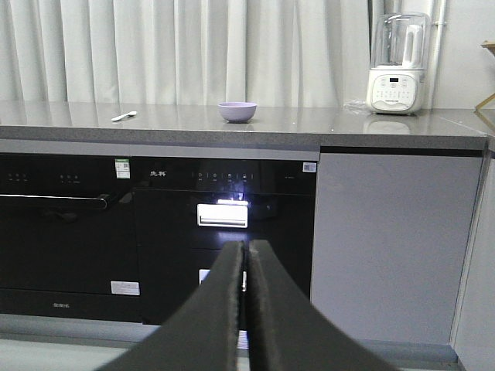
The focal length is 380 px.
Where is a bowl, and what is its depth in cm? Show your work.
Position in the image: (237, 112)
Endpoints: (220, 112), (254, 112)
Size in pixels = 254 − 220 = 34 px
True size ≈ 11.1 cm
Distance = focal length × true size ÷ size in pixels = 380 × 11.1 ÷ 34 = 124.1 cm
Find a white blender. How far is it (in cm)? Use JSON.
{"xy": [401, 38], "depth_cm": 145.7}
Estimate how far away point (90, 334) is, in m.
1.45
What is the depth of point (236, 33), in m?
1.66
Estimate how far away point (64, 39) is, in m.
1.75
